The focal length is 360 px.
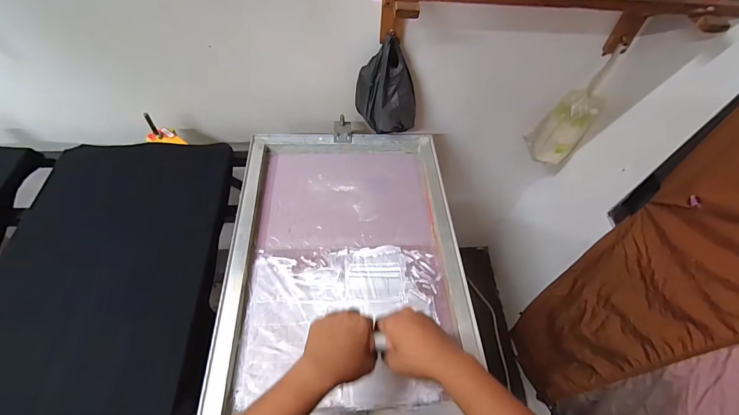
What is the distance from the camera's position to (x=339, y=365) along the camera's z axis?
0.443 m

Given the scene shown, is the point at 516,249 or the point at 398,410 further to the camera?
the point at 516,249

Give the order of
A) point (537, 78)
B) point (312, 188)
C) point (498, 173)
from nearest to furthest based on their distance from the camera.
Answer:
1. point (312, 188)
2. point (537, 78)
3. point (498, 173)

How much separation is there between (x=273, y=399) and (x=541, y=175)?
3.714ft

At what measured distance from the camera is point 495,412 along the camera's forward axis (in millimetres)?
402

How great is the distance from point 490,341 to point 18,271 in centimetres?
128.9

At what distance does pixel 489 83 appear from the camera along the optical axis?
1.137 metres

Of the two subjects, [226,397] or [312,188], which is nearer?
[226,397]

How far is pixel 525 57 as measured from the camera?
1.028 meters

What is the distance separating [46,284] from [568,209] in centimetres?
129.1

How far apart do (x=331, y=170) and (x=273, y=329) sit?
1.306 ft

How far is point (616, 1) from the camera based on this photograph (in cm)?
58.0

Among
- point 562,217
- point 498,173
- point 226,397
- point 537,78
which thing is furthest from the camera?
point 498,173

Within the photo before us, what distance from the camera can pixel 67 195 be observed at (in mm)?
706

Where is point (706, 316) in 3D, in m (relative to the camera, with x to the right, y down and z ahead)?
(0.620, 0.200, 0.654)

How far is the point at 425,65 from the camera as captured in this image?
1183 mm

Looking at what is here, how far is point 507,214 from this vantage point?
57.77 inches

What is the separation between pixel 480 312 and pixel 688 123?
0.851 meters

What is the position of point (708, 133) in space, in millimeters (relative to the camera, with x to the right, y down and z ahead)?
(649, -142, 680)

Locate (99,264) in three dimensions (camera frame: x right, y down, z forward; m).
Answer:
(-0.527, 0.112, 0.693)

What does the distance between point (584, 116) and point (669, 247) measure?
39.4cm

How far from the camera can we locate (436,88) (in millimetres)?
1234

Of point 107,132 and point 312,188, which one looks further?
point 107,132
